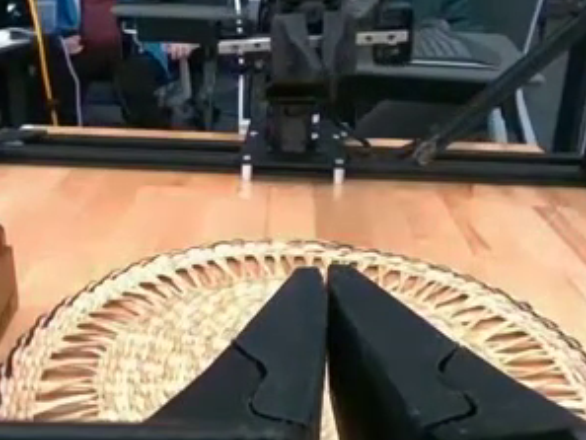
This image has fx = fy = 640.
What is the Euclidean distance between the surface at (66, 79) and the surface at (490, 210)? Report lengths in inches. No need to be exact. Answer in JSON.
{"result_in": 75}
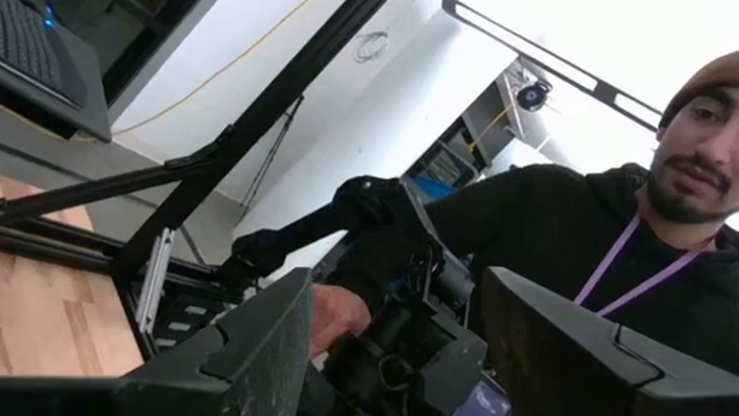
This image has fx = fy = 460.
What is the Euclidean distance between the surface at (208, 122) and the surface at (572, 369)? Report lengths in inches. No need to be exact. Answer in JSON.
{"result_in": 128}
